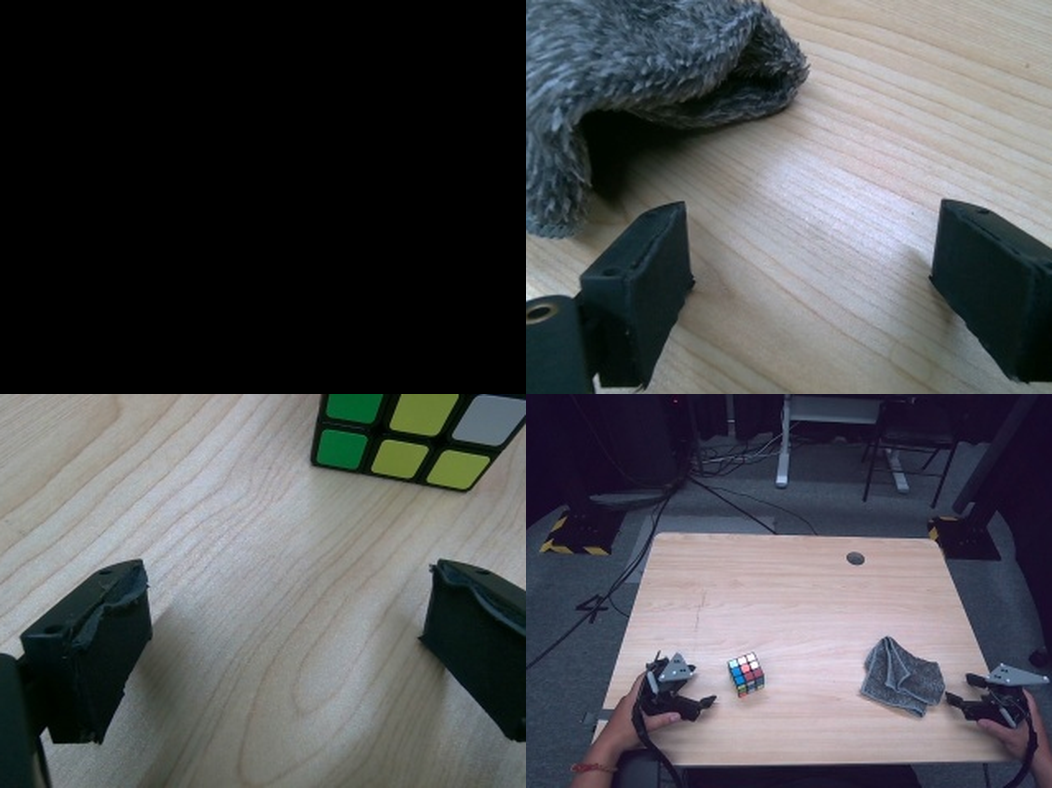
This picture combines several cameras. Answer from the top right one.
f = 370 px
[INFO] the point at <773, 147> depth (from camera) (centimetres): 13
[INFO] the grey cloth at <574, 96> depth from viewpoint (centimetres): 8
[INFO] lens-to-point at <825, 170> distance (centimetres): 13
